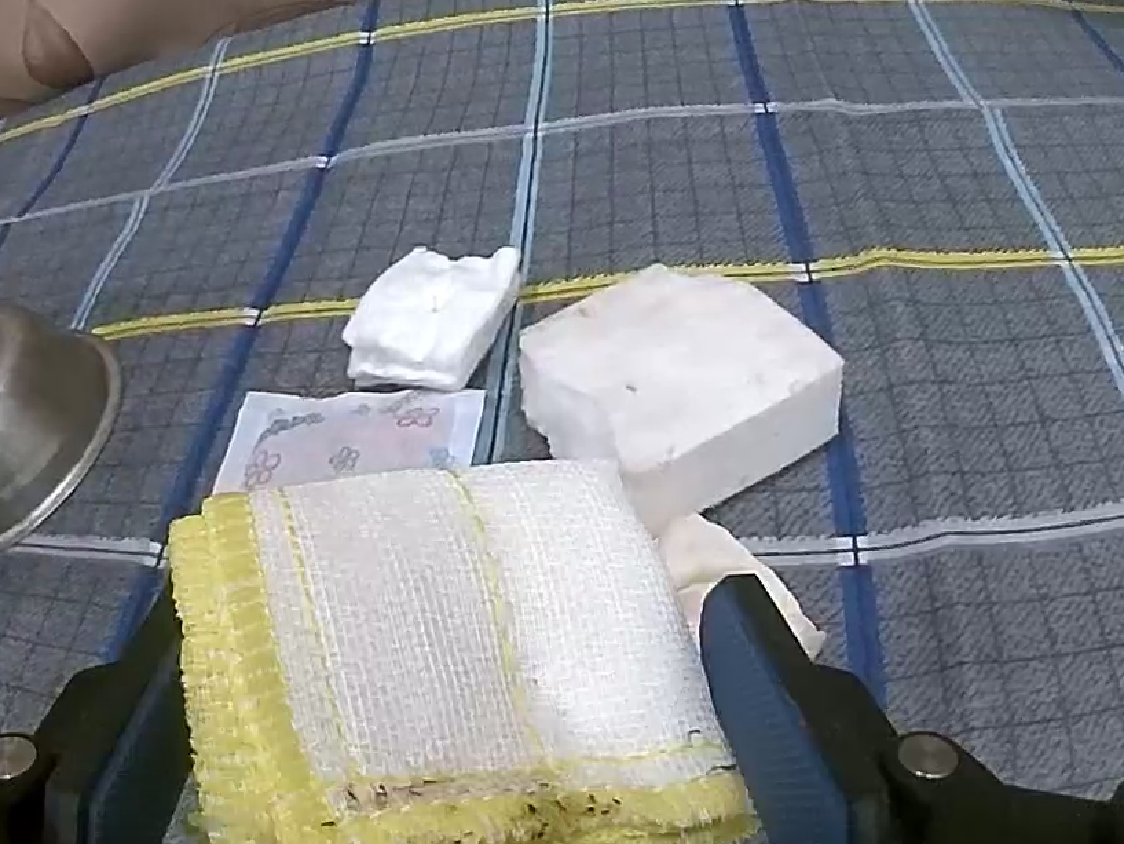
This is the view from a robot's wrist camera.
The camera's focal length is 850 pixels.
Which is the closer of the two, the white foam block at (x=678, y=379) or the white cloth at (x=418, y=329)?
white foam block
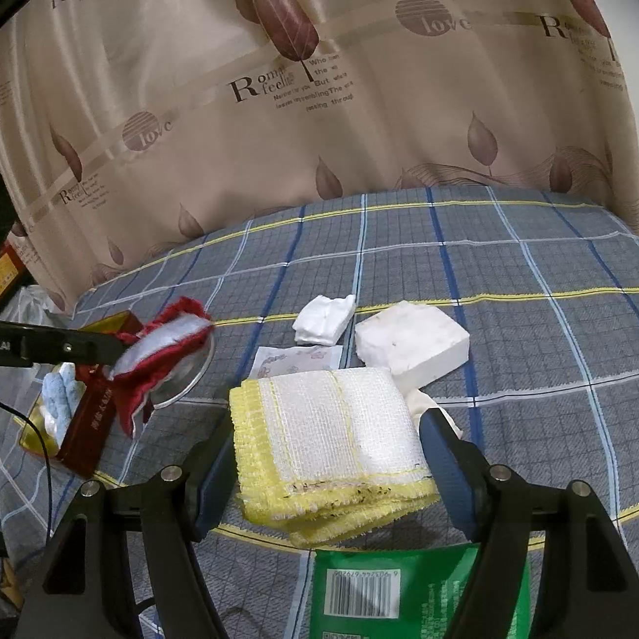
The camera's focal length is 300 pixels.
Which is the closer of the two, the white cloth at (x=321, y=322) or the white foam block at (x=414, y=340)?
white foam block
